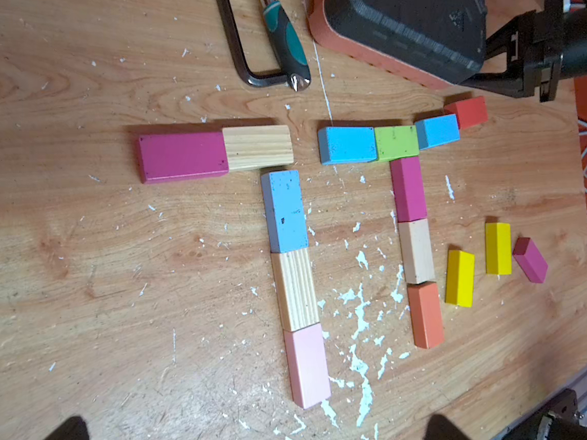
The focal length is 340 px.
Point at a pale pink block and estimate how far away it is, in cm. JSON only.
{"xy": [303, 343], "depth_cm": 28.0}
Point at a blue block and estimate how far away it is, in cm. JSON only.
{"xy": [279, 183], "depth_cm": 27.2}
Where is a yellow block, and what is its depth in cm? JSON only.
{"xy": [460, 259], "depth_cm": 38.2}
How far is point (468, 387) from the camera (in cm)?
40.3
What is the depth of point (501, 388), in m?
0.43
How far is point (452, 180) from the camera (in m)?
0.40
